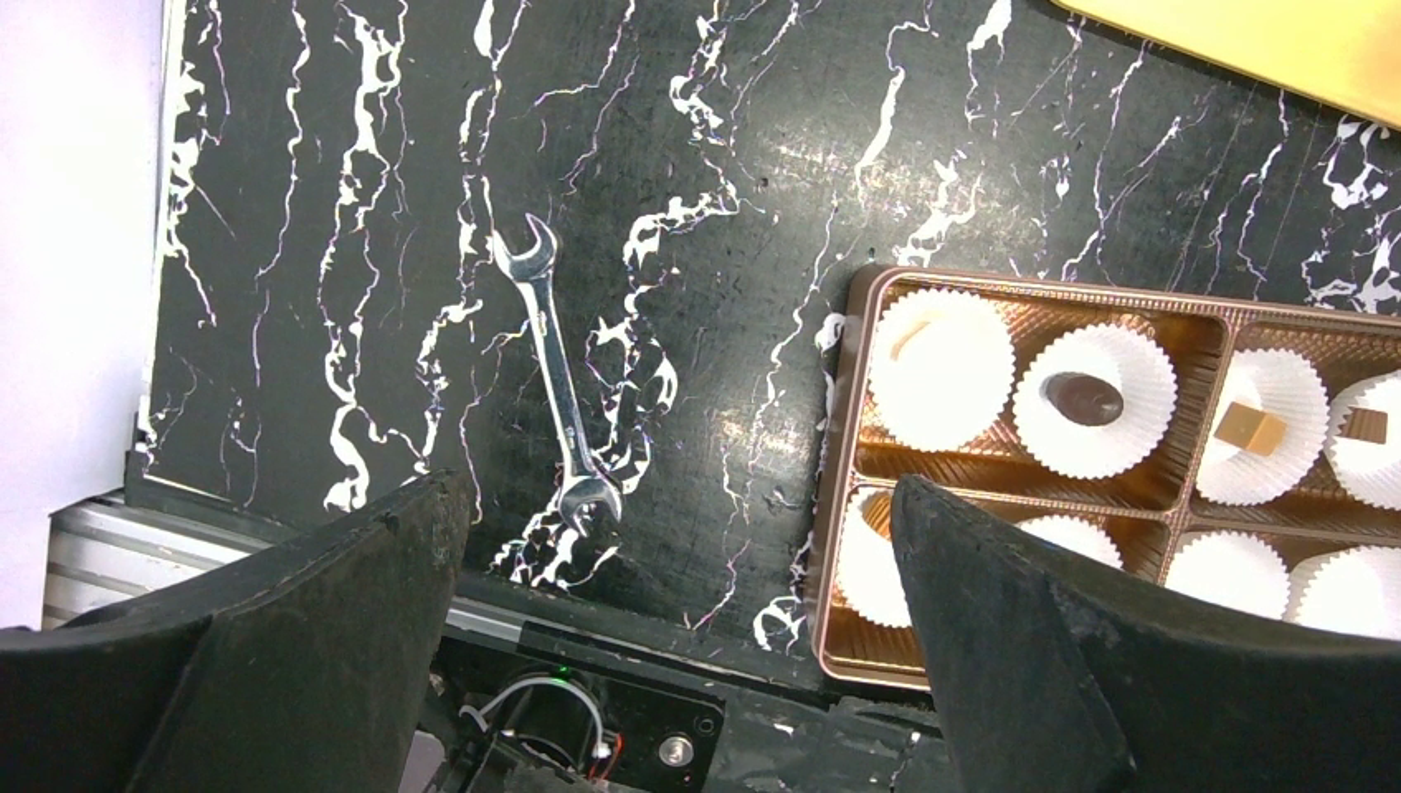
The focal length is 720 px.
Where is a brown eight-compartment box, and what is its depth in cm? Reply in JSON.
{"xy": [1145, 504], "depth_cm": 33.6}
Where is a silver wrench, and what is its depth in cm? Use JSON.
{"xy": [585, 488], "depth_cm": 39.5}
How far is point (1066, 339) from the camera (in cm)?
33.2
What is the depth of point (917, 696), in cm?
41.5
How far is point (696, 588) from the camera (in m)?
0.406
